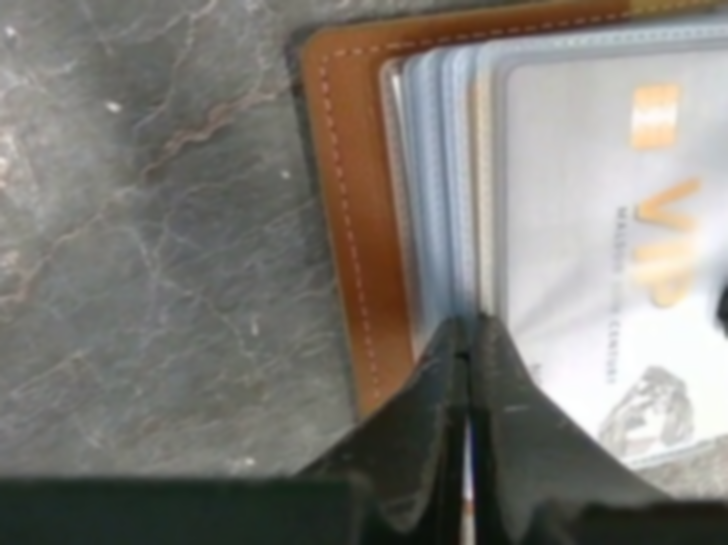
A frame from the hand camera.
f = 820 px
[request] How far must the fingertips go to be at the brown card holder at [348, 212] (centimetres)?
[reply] 3.2
